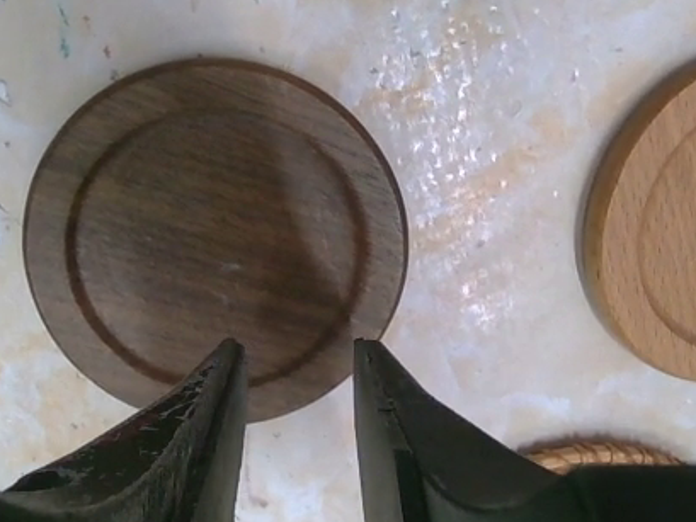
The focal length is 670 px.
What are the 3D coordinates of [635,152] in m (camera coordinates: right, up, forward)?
(0.068, 0.026, 0.160)

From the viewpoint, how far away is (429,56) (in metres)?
0.154

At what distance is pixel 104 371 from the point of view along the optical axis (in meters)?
0.161

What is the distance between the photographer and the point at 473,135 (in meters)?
0.161

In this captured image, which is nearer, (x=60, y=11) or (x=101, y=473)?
(x=101, y=473)

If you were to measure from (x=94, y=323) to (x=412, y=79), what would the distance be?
9.5 centimetres

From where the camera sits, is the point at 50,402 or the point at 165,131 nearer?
the point at 165,131

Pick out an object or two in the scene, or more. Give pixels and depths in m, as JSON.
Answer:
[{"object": "flat-lying dark coaster", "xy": [216, 232], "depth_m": 0.151}]

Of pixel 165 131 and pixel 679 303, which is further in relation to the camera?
pixel 679 303

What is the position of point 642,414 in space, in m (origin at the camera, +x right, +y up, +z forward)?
(0.084, -0.044, 0.192)

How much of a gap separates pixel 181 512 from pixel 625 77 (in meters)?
0.142

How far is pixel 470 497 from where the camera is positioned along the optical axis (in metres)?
0.067

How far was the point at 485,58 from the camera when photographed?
15.6cm

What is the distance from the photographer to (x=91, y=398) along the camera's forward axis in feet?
0.553

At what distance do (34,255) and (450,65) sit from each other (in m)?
0.106

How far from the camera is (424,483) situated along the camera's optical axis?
7.5cm

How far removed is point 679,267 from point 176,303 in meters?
0.126

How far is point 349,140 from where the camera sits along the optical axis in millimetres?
149
